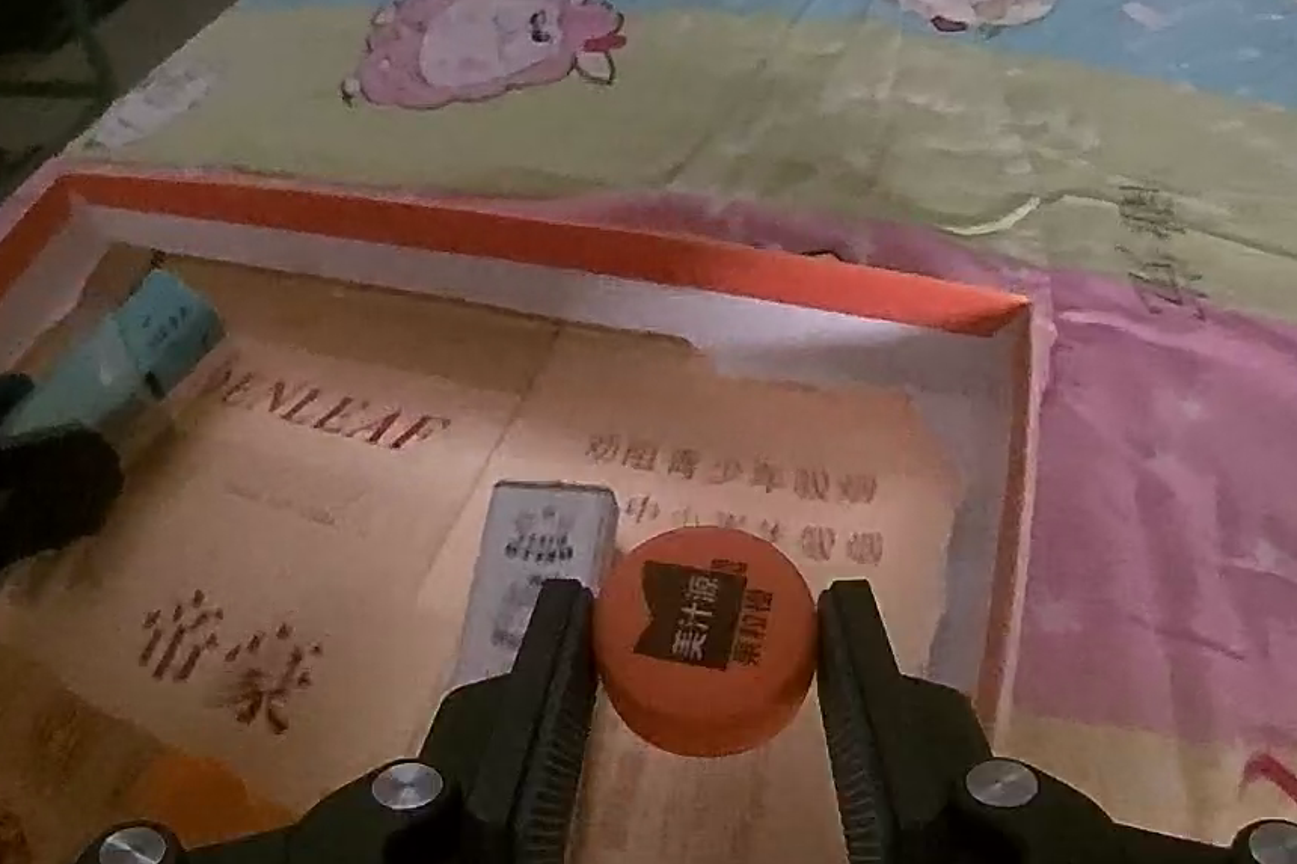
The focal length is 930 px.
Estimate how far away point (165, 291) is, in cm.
14.7
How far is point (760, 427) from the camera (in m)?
0.209
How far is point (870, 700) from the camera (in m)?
0.096
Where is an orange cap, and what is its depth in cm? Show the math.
Position in the image: (700, 615)
Edge pixels: (705, 526), (705, 756)
Size in the image = 756 - 526 = 230 px
True size ≈ 3.1 cm
Depth = focal length × true size / size in the image = 930 × 3.1 / 230 = 12.5 cm
